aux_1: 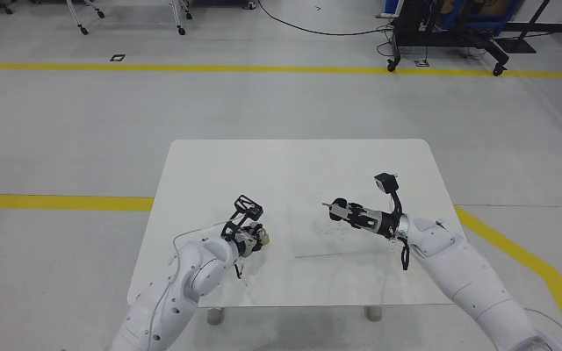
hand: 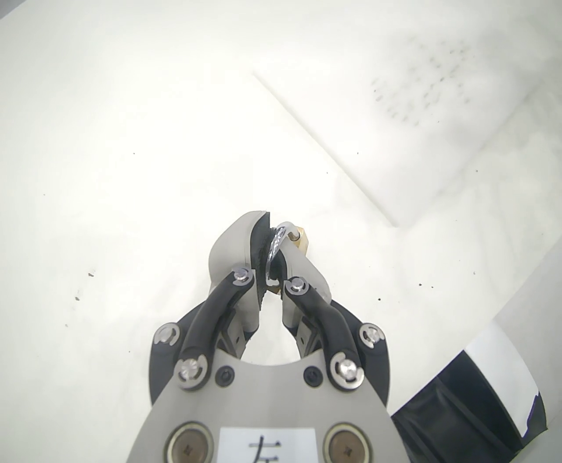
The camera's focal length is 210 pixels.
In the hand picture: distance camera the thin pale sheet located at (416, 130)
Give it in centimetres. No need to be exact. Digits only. 19
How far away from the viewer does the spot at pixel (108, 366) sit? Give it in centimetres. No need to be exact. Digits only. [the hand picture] 16
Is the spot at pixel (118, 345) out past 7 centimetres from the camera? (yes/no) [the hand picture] Yes.
